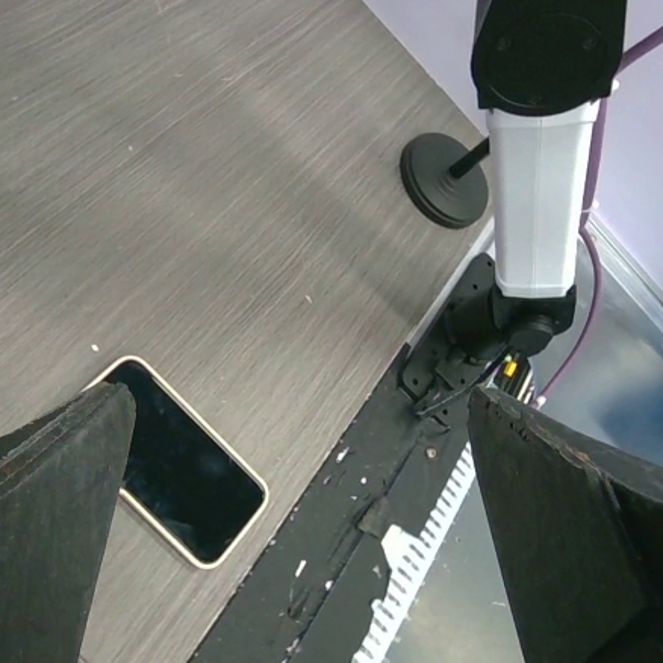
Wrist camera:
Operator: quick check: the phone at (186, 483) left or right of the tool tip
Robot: left
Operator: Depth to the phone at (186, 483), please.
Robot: 0.414 m
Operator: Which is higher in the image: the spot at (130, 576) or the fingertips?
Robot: the fingertips
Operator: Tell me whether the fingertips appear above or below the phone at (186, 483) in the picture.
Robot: above
